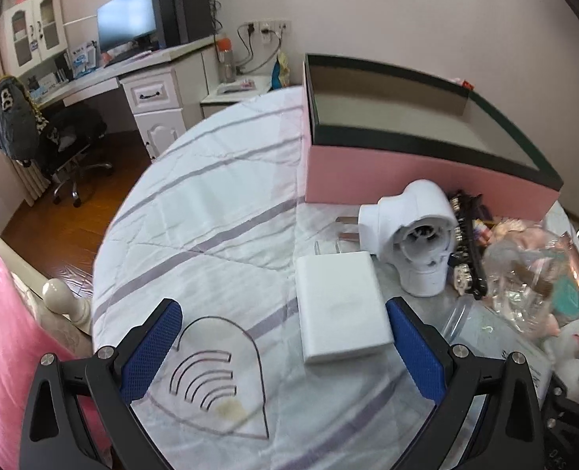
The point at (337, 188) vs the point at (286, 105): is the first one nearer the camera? yes
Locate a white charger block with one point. (341, 306)
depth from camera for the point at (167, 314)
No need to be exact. approx. 9 cm
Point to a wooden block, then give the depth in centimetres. not in the image
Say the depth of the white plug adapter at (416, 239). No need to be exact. approx. 13 cm
